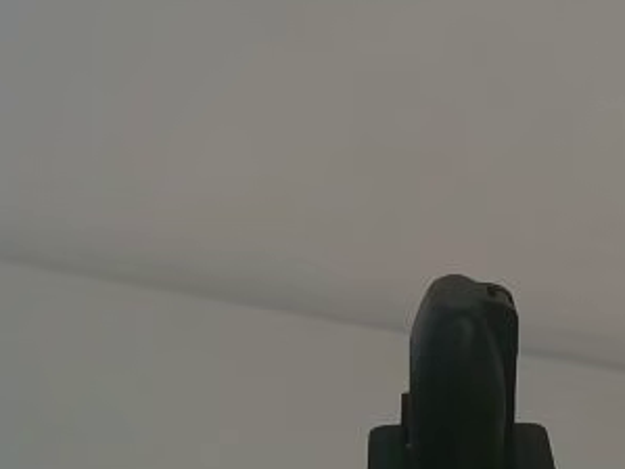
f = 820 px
Which sits further from the lens, pixel 30,103 or pixel 521,373? Pixel 30,103
Which one is more in the foreground, pixel 289,239 or pixel 517,5? Pixel 517,5
For pixel 389,252 and pixel 621,13, which is farther from the camera? Pixel 389,252
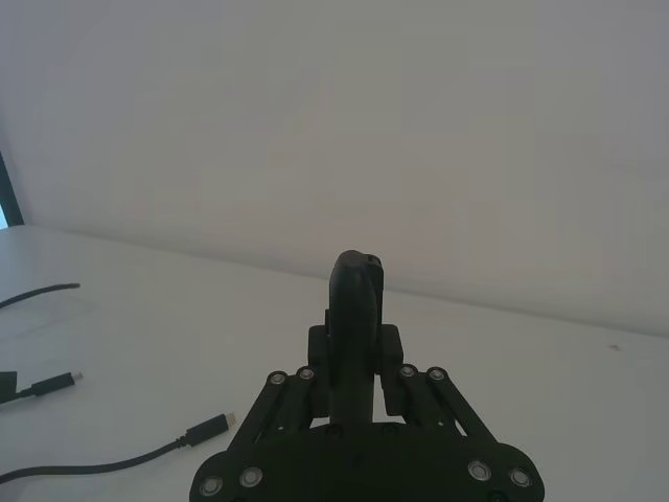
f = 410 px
Which sits further from the lens, pixel 518,269 or pixel 437,458? Pixel 518,269
Which one is more in the foreground, pixel 501,147 or pixel 270,113? Pixel 501,147
